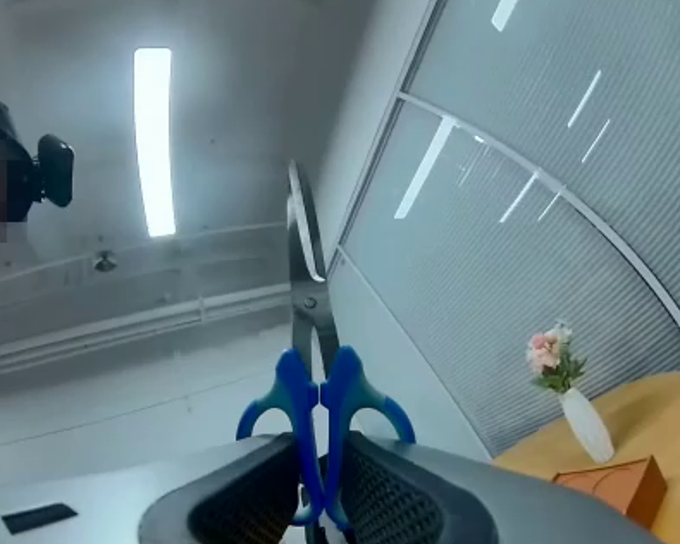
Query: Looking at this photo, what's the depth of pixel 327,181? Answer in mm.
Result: 2004mm
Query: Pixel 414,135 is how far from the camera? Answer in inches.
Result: 52.1in
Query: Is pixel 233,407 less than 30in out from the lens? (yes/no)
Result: no
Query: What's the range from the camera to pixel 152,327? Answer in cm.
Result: 191.2cm
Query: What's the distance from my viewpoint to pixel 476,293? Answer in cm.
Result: 117.1cm
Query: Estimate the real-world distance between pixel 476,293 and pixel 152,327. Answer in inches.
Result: 95.8in
